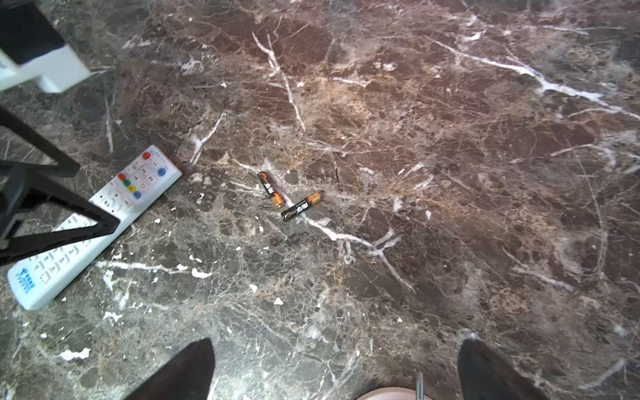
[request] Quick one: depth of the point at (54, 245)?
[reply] Around 205 millimeters
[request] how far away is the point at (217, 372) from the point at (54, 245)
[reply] Around 160 millimeters
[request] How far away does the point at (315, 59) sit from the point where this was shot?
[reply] Around 332 millimeters
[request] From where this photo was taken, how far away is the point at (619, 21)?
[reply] Around 282 millimeters
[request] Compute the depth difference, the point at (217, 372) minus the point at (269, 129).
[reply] Around -79 millimeters
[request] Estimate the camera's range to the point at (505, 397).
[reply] Around 64 millimeters
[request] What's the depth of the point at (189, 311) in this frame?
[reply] Around 249 millimeters
